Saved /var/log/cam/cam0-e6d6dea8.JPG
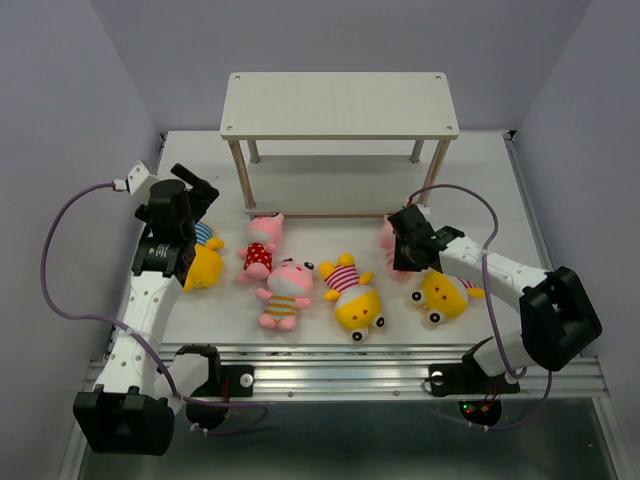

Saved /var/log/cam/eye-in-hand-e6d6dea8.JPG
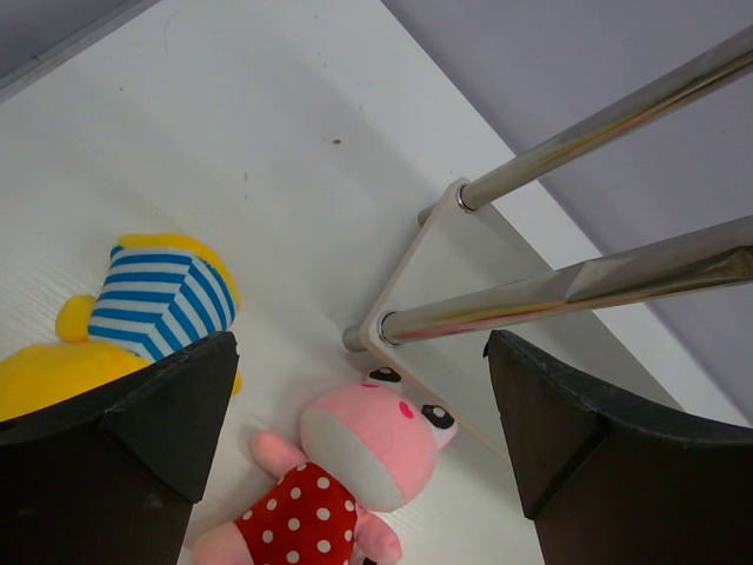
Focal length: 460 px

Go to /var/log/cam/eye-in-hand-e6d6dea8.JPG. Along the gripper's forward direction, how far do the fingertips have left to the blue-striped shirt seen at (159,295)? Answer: 85 mm
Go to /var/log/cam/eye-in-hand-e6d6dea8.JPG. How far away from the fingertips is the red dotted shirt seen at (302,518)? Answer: 211 mm
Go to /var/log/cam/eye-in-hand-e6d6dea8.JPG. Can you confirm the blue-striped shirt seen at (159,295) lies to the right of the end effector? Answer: no
